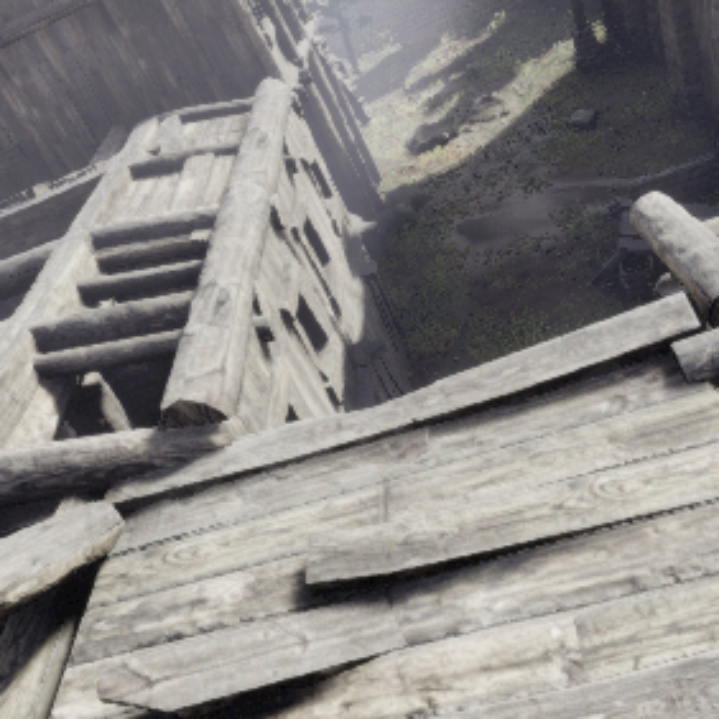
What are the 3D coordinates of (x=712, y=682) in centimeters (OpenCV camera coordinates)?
(147, 134, 334)

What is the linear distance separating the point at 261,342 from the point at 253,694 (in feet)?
13.2

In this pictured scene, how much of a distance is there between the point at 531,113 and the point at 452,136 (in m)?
2.41

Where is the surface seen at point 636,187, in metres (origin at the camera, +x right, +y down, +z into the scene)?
(5.86, -3.62, 16.98)

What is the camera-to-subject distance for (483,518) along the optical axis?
4.57 m

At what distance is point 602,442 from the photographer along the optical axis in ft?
15.6

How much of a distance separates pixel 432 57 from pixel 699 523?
99.1 ft

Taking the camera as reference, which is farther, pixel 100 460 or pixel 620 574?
pixel 100 460

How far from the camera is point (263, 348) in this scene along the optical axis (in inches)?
306

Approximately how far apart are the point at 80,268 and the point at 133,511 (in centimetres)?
438

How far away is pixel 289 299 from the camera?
352 inches

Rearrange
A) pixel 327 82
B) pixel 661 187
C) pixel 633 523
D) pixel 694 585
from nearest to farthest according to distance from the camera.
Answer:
1. pixel 694 585
2. pixel 633 523
3. pixel 661 187
4. pixel 327 82

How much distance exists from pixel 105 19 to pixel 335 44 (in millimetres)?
24476

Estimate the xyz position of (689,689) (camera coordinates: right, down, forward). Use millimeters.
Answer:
(1378, 1373, 3347)

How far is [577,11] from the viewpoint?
24154mm

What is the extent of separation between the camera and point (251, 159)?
1032 cm

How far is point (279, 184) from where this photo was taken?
35.4 ft

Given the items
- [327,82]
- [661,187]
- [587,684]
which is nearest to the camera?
[587,684]

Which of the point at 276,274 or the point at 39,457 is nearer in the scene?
the point at 39,457

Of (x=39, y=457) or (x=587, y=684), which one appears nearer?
(x=587, y=684)

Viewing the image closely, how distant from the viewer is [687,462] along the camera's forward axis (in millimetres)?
4393

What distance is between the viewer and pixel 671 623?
12.2ft

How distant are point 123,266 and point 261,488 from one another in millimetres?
5295
